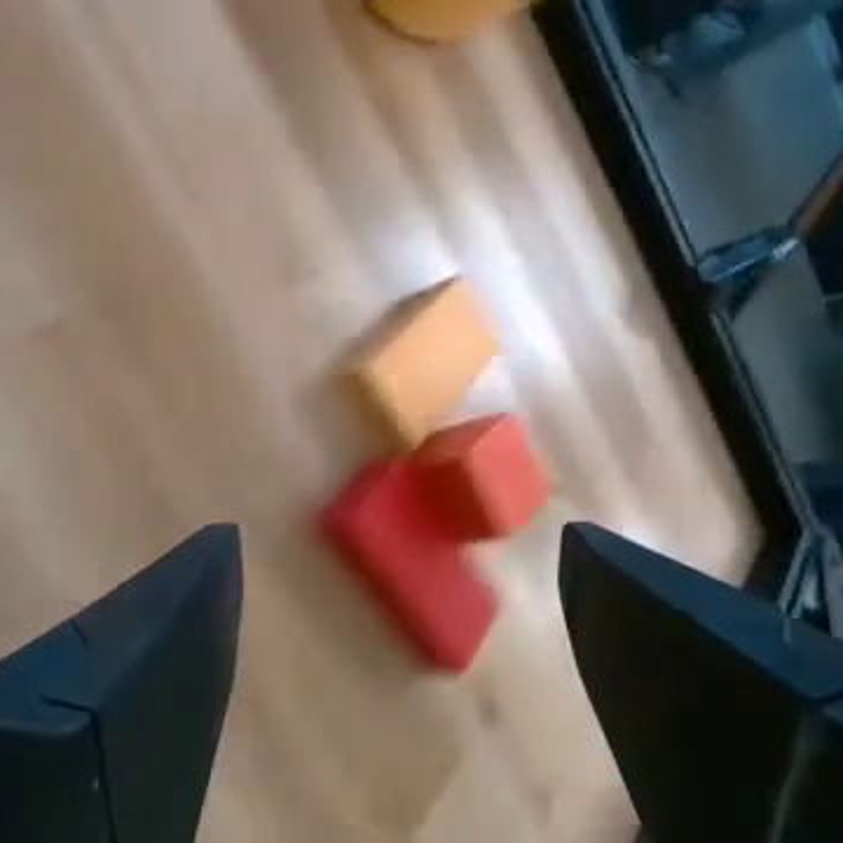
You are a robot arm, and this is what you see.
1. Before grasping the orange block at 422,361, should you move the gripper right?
Yes
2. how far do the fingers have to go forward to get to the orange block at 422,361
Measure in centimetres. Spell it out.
Thirteen centimetres
